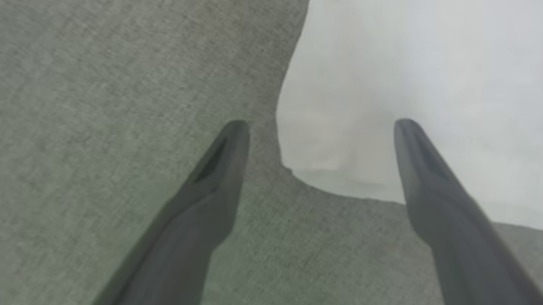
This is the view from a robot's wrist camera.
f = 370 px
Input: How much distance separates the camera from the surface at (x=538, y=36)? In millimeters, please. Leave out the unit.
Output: 109
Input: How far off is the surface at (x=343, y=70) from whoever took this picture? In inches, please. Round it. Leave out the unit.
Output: 5
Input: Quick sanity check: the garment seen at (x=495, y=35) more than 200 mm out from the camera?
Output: No
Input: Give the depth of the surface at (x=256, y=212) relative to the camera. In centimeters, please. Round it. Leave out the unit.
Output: 13
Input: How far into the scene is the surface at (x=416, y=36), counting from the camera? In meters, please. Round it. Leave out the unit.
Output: 0.11
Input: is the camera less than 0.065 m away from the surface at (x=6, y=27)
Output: No
